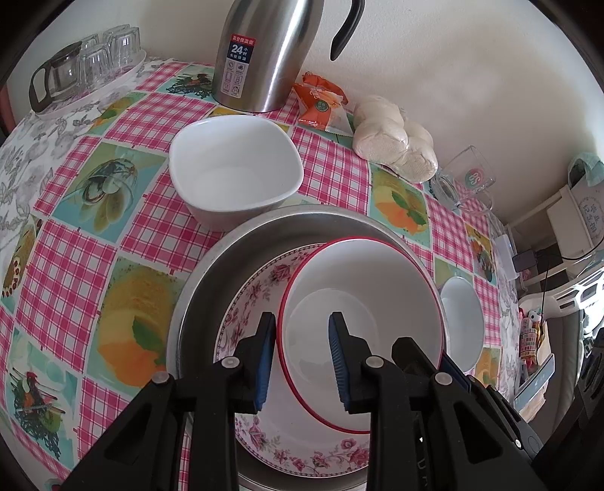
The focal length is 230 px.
Is the surface at column 339, row 437 further away from the camera than the surface at column 429, row 187? (yes/no)
Answer:
no
Which of the surface at column 164, row 136 and the surface at column 441, row 259 is the camera farther from?
Answer:
The surface at column 441, row 259 is the farther one.
camera distance: the surface at column 316, row 118 less than the surface at column 310, row 268? (yes/no)
Answer:
no
How far is the surface at column 387, row 129 from me, looking through this camera?
Answer:
That's 10 inches.
How far do you reckon the surface at column 441, row 259 is from the surface at column 316, row 118?
Answer:
About 11 inches.
